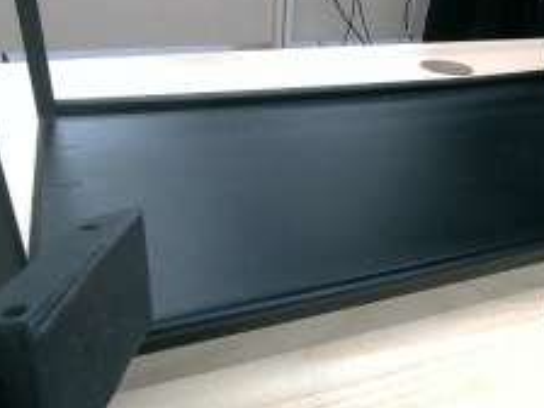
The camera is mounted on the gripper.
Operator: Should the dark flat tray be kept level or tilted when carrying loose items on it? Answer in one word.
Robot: Level
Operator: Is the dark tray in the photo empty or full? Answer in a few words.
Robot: It looks empty
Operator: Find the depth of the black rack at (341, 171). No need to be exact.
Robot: 23 centimetres.
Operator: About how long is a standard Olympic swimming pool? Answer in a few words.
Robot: 50 metres
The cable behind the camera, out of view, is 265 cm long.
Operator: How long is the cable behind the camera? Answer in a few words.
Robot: 265 cm
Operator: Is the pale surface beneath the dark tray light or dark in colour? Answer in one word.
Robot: Light
